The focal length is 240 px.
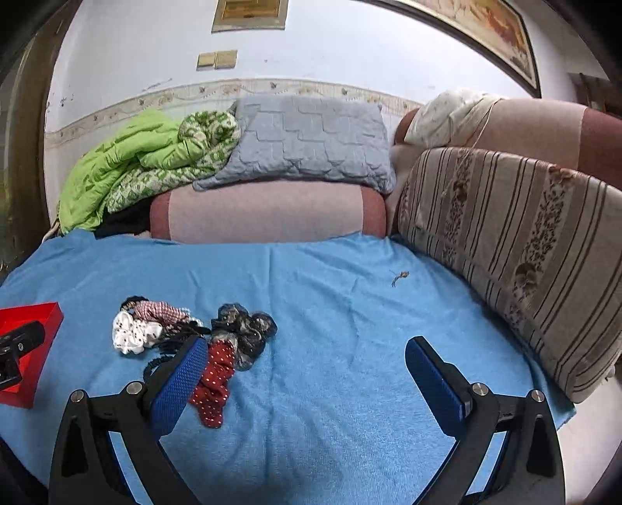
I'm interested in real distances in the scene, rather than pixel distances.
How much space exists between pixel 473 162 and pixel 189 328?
656 mm

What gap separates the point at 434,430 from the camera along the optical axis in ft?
0.65

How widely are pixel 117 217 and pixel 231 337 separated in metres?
0.73

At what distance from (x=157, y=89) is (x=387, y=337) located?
47.74 inches

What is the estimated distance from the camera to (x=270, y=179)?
71.0cm

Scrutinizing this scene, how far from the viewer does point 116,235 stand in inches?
24.59

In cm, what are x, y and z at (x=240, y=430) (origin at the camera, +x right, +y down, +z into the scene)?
(-7.0, 17.3, 20.4)

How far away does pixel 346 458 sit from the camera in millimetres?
180

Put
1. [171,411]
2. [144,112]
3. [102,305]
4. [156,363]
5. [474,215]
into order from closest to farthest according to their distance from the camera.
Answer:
[171,411], [156,363], [102,305], [474,215], [144,112]

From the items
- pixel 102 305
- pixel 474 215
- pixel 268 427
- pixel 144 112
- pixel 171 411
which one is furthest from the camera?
pixel 144 112

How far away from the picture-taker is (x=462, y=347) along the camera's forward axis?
0.32 m

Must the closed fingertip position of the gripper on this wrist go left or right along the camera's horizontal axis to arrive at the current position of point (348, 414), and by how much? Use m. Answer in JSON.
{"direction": "right", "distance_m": 0.046}

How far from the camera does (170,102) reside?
70.2 centimetres

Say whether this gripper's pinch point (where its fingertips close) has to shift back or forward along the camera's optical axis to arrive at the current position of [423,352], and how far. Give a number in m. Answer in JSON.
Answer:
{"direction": "back", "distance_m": 0.039}

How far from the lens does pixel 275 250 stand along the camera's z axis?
63.9 centimetres

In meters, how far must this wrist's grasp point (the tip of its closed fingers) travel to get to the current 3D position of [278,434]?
0.16

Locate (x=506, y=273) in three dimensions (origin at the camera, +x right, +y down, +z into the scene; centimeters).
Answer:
(38.9, 1.1, 34.3)

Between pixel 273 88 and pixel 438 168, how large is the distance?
0.71 m

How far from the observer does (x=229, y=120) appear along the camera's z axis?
1.991 ft

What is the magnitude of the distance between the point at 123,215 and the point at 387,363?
89.7cm

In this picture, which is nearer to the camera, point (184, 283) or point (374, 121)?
point (184, 283)

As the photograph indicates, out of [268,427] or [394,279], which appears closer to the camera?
[268,427]

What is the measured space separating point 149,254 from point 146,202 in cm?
23.0

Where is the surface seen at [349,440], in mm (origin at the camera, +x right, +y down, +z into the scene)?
(45, 182, 199)

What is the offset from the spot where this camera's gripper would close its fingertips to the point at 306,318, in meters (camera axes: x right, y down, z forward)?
(-0.001, 0.049, 0.265)

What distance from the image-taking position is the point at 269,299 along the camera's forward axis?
0.44 metres

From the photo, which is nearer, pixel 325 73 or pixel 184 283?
pixel 184 283
